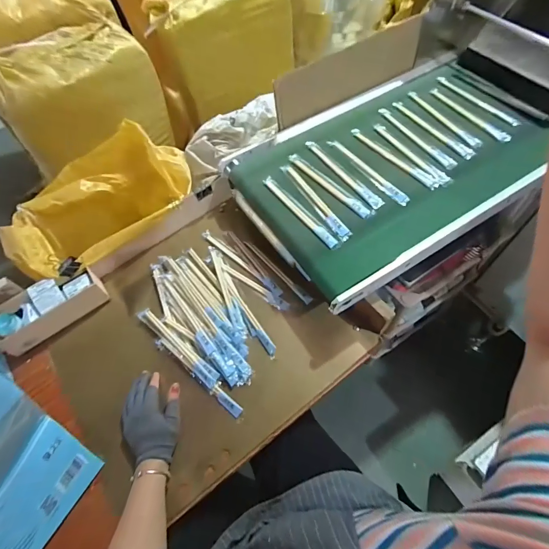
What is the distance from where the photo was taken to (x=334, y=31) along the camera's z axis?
1.486 m

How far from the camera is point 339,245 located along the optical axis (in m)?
0.604

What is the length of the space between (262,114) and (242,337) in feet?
2.505

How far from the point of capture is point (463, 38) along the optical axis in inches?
33.11

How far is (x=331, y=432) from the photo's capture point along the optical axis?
0.911m

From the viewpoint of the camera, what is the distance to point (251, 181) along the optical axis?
69.5cm

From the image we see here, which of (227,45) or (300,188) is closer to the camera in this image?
(300,188)

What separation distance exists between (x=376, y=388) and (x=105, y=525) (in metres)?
0.767

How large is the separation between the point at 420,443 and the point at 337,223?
0.796m

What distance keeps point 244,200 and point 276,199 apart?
7.8 centimetres

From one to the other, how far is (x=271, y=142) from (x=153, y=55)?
0.698 meters

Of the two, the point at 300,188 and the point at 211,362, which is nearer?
the point at 211,362

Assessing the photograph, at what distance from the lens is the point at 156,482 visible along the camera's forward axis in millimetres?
495

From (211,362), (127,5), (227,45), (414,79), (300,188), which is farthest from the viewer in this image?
(127,5)

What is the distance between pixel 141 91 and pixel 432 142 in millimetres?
828

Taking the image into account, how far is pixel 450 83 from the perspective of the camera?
0.811m

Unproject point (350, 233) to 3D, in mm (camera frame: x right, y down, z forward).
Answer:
(139, -74, 618)

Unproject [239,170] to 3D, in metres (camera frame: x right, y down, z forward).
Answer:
(-0.075, -0.223, 0.725)

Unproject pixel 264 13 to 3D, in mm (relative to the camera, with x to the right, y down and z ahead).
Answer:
(-33, -823, 1067)

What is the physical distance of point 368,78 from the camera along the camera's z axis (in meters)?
0.818

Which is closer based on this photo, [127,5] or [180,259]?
[180,259]

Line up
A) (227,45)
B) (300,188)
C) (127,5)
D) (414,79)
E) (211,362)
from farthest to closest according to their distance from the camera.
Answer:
(127,5) → (227,45) → (414,79) → (300,188) → (211,362)

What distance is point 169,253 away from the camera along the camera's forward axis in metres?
0.781
